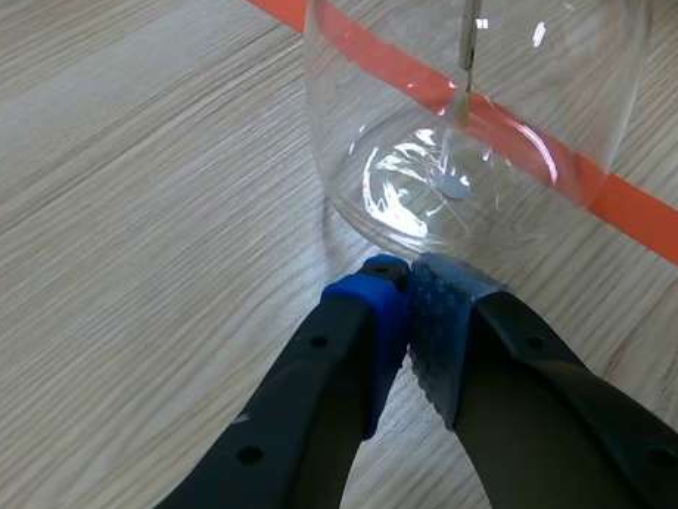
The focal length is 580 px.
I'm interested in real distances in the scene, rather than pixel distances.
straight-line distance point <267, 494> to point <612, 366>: 0.130 metres
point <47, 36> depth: 0.276 metres
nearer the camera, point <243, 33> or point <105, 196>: point <105, 196>
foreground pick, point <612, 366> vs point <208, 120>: point <612, 366>
